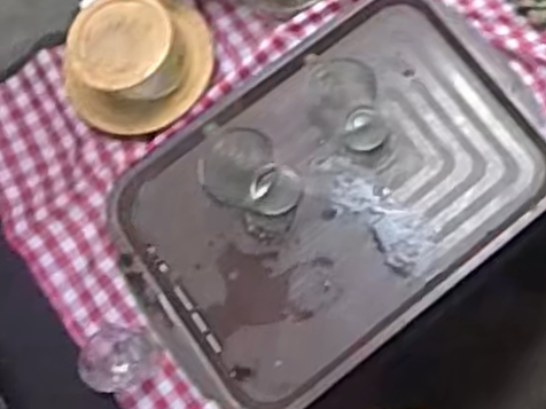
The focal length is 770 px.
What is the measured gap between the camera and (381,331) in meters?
0.78

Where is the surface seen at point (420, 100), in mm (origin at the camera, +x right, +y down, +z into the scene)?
(158, -111, 815)

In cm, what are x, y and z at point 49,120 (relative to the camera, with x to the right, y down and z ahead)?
(-22.6, -9.5, 91.2)

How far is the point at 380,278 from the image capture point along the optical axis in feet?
2.64

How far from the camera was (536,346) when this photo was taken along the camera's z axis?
138.9 centimetres

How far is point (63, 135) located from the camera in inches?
35.61

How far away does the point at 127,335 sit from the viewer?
84.2 centimetres

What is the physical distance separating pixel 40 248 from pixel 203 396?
0.23m

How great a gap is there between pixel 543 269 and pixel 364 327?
71.1 cm

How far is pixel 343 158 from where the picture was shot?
82.2 cm

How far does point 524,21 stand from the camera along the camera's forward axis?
770 millimetres

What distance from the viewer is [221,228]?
83.9 centimetres

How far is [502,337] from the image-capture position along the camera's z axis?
1.40 m

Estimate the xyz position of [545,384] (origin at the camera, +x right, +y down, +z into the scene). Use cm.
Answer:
(49.7, 33.1, 138.4)
